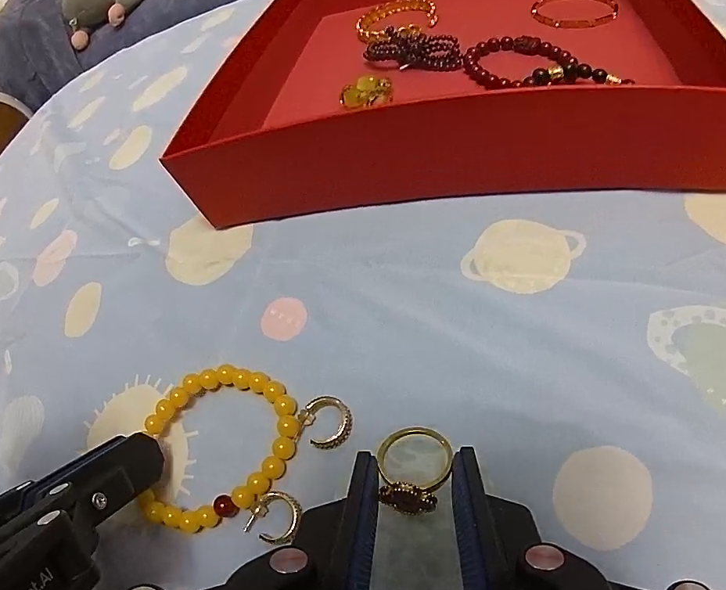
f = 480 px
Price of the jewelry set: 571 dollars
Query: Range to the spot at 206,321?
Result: 7.8 inches.
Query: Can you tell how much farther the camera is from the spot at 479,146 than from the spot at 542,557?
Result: 3.8 inches.
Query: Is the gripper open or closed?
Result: Partly open, around a ring
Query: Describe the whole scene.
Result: A black gripper is positioned around a gold-colored ring on a light blue cloth printed with planets and other pale shapes. A yellow beaded bracelet and two hoop earrings lie to the left of the ring. Behind them is a red box holding several bracelets and other pieces of jewelry.
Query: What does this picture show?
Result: It shows a black gripper at a ring on a patterned blue cloth, with other jewelry nearby and in a red box.
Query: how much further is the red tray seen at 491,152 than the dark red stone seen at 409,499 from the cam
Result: 1.5 inches.
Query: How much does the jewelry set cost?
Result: The jewelry set costs 571 dollars.
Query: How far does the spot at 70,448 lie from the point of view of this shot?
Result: 7.4 inches.
